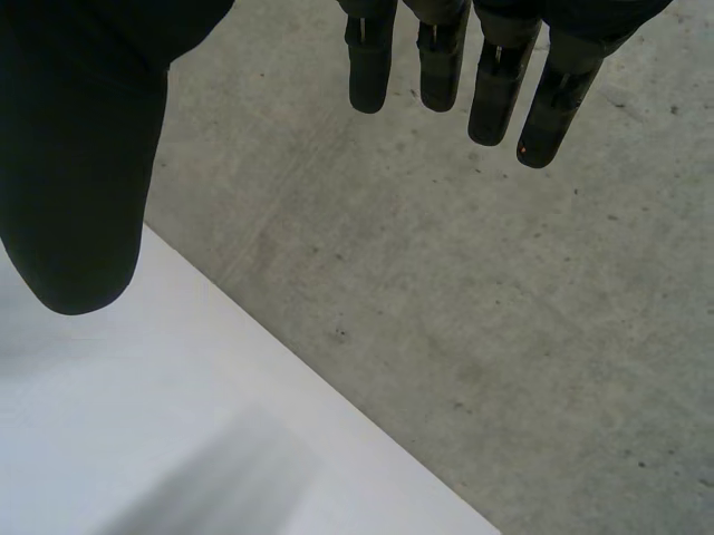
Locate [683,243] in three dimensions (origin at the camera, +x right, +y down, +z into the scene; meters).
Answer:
(0.422, -0.026, 0.556)

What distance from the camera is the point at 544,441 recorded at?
0.617 metres

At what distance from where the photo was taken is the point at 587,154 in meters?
0.581

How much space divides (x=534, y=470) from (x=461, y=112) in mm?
522

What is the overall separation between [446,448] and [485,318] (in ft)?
0.677

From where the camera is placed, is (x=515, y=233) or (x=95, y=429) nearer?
(x=95, y=429)

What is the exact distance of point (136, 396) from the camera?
1.381 ft

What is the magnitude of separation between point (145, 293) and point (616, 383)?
0.648 metres

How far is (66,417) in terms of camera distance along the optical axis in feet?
1.179

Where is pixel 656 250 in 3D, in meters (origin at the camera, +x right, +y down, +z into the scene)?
(0.393, -0.018, 0.565)

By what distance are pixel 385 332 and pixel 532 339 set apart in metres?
0.209

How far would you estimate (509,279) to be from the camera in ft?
2.021

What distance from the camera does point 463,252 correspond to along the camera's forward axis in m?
0.630

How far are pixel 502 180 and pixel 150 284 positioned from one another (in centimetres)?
51.6

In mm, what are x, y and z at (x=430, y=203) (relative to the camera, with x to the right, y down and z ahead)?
(111, -87, 637)

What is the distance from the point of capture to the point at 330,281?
0.681 m

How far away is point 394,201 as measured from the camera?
649mm

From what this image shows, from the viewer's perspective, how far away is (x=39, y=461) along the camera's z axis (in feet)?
1.049

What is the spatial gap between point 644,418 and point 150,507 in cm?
59.9

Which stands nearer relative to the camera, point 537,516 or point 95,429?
point 95,429

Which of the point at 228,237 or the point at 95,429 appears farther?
the point at 228,237
